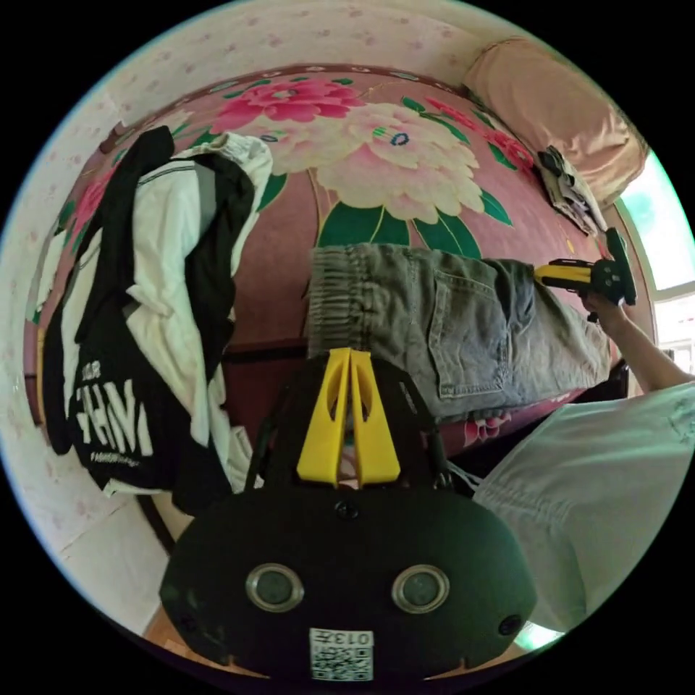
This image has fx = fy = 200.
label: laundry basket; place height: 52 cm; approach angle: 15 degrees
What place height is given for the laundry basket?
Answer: The place height given for the laundry basket is 52 cm.
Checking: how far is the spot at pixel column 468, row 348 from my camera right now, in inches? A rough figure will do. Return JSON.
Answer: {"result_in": 10}
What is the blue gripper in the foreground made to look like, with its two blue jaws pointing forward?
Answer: The jaws in the foreground are yellow, not blue.
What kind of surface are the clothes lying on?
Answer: They are lying on a pink bed-like surface with a large floral pattern.
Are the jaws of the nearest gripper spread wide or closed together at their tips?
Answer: Closed together at the tips
